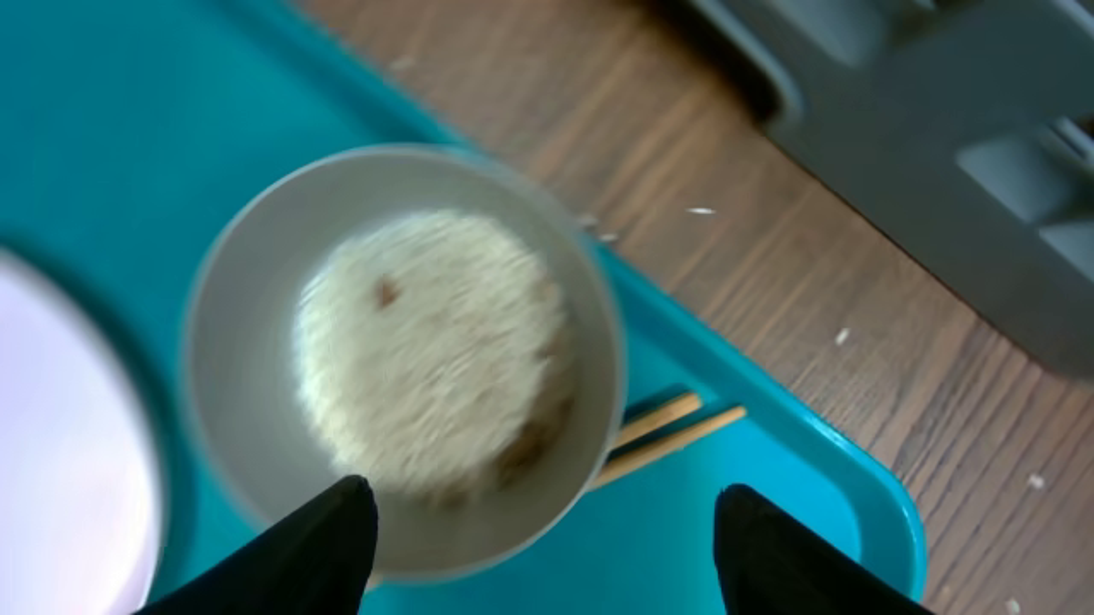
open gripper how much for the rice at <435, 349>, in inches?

Best guess: 3.6 inches.

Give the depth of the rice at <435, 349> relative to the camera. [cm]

About 18.4 centimeters from the camera.

